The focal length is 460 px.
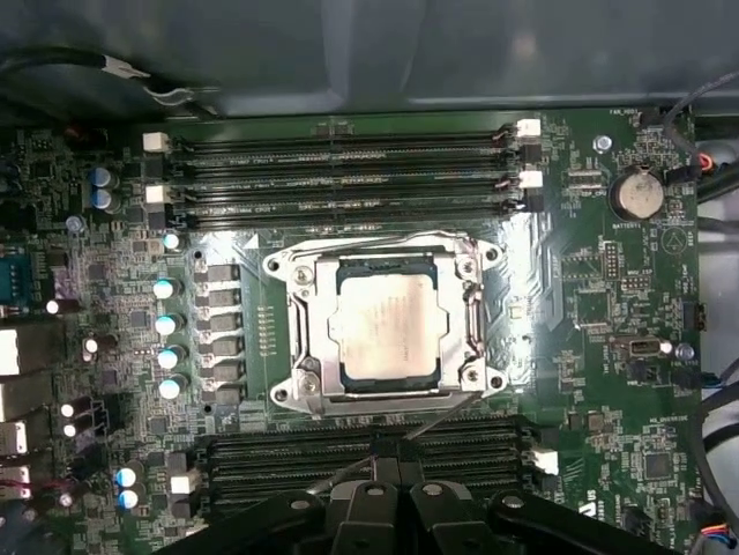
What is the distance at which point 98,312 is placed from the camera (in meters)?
0.20

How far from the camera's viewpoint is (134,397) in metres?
0.20

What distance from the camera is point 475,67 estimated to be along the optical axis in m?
0.17

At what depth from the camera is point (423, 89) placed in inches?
7.19

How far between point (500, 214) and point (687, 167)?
0.270 ft

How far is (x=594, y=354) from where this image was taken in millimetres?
208

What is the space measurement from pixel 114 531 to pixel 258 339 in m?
0.11

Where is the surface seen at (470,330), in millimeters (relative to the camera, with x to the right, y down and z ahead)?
(45, 20, 199)

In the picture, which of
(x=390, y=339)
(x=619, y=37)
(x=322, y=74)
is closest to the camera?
(x=619, y=37)

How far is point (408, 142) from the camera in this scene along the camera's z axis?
0.20 m

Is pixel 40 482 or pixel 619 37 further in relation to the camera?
pixel 40 482

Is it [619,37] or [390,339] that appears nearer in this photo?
[619,37]

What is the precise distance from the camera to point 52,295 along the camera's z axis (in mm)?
195

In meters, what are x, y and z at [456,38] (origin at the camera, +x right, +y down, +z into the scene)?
(0.028, -0.077, 0.143)

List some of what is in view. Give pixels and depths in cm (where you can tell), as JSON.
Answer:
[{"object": "cpu", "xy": [387, 319], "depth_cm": 19.5}, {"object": "green motherboard", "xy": [599, 300], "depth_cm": 20.7}, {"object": "thin wire lever", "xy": [427, 427]}]

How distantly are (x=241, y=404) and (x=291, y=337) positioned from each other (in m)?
0.04

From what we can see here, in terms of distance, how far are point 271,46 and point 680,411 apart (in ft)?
0.76

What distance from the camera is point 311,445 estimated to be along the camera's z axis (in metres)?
0.20
